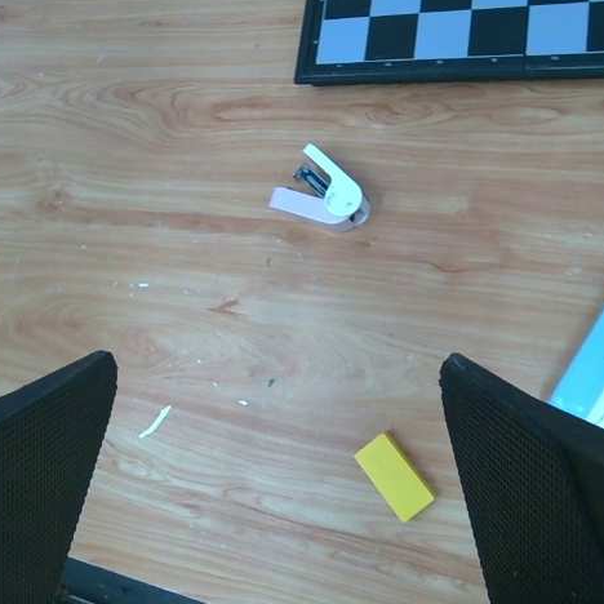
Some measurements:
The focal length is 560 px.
- Is the yellow block at x=381, y=458 left or right of the gripper, and by how much?
- right by 2.3 inches
- Is the gripper's aim off the smaller pink-tipped stapler at x=336, y=207 by no more than 2 inches? Yes or no?
- no
- Distance the end effector must still advance to come level with the smaller pink-tipped stapler at x=336, y=207?
- 8.0 inches
